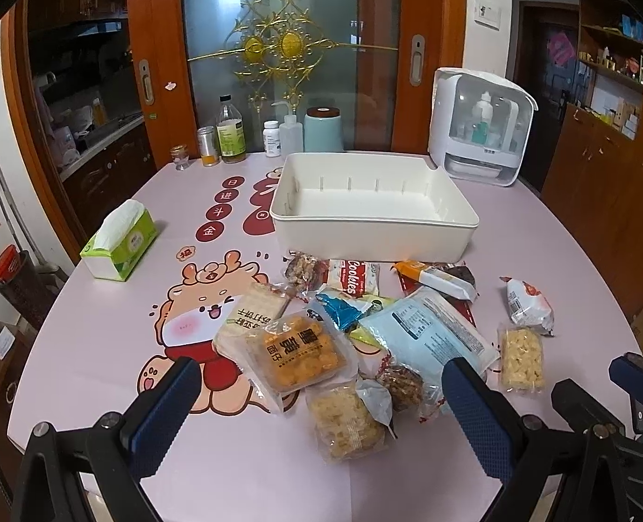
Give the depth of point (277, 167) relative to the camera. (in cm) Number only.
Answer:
72.8
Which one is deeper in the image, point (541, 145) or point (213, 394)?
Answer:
point (541, 145)
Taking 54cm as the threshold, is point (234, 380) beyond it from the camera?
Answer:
no
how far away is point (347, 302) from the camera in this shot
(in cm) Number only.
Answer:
34.6
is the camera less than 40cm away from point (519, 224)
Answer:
no
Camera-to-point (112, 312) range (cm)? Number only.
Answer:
36.7
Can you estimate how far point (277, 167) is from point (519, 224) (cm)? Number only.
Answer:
62.1
